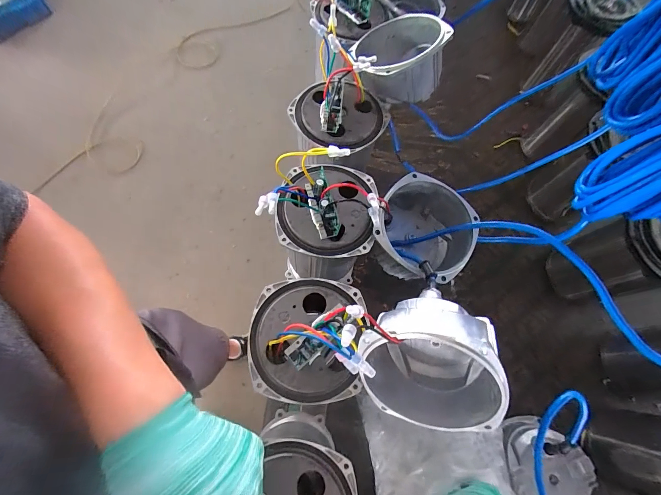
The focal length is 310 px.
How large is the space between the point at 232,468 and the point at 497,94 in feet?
3.367

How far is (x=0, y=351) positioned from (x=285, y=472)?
0.246 metres

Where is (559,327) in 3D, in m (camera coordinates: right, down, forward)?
(0.439, 0.154, 0.597)

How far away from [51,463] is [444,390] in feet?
1.141

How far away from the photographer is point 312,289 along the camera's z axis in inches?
14.37

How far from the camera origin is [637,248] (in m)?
0.466

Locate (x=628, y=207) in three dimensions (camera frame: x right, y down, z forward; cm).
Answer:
(31.2, -4.2, 32.6)

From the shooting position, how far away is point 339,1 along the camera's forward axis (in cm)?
53.6

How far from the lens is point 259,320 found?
13.54 inches

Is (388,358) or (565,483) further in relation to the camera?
(565,483)

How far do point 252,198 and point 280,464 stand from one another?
133.3 centimetres

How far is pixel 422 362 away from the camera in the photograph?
1.225 ft

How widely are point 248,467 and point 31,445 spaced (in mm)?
142

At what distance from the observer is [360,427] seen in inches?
20.29

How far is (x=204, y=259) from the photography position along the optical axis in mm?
1488

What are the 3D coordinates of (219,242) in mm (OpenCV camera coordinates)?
(-535, -26, 1494)

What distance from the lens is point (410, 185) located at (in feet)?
1.412

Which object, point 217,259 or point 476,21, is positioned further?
point 217,259

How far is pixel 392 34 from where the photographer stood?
502 millimetres

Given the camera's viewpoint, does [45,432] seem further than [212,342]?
No

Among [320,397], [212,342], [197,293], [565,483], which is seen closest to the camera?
[320,397]

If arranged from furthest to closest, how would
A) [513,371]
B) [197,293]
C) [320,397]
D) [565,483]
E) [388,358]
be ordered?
1. [197,293]
2. [513,371]
3. [565,483]
4. [388,358]
5. [320,397]

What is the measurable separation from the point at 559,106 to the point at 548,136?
0.063 m
